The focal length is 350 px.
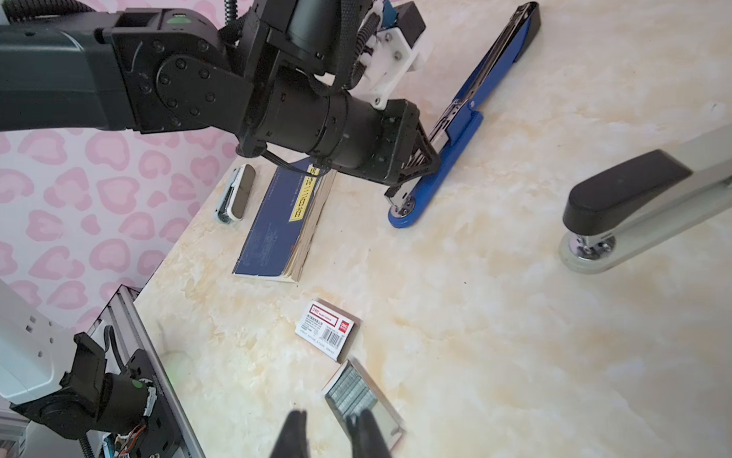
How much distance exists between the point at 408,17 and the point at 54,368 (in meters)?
0.46

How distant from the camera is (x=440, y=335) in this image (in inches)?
12.21

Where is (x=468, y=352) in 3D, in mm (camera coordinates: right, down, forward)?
(82, 95, 293)

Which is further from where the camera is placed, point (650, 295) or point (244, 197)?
point (244, 197)

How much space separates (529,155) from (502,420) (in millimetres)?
226

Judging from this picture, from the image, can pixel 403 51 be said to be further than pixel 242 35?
Yes

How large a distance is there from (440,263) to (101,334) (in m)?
0.65

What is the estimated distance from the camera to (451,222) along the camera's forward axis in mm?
361

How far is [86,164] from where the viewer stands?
0.58 meters

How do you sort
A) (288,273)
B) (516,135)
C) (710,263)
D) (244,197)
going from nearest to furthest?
(710,263), (516,135), (288,273), (244,197)

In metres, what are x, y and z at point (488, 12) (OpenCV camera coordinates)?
(0.165, -0.278, 0.498)

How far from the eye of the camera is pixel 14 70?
0.17 m

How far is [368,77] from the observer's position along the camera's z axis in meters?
0.30

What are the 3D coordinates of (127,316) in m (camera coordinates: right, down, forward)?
(-0.445, 0.152, 0.594)

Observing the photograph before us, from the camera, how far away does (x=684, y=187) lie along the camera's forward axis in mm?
239

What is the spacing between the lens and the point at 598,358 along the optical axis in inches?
9.97

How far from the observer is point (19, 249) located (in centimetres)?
54.5

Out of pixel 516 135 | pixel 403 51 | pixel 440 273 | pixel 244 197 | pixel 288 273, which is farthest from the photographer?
pixel 244 197

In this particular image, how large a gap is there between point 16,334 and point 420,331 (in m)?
0.37

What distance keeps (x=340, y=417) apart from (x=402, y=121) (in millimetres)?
251

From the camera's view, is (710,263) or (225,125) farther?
(710,263)

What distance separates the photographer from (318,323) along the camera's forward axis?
367 mm

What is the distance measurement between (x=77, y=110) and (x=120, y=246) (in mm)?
581
